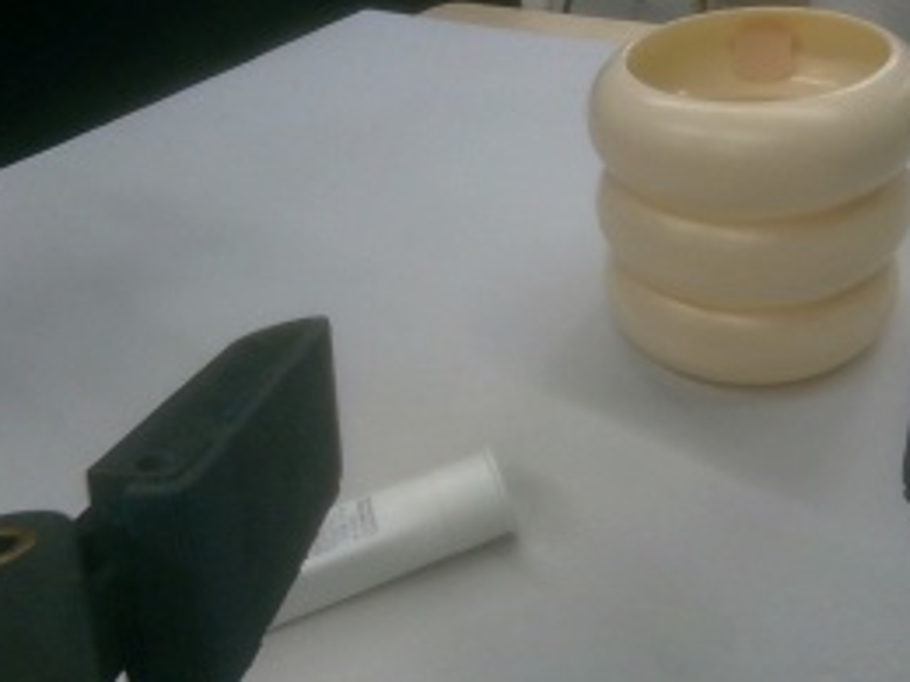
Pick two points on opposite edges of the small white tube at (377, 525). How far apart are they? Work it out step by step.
Physical size ≈ 2.3 cm
Opposite edges: (366, 497), (398, 575)
Size in the image = √((398 - 366)² + (575 - 497)²) = 84 px
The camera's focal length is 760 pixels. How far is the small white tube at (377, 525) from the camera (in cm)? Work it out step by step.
Distance from the camera = focal length × physical size / size in the image = 760 × 2.3 / 84 = 20.8 cm
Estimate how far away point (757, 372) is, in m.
0.251
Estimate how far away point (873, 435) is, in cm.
23.9
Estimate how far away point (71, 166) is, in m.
0.471
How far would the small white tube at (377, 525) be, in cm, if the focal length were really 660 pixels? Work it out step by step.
Distance from the camera = focal length × physical size / size in the image = 660 × 2.3 / 84 = 18.1 cm
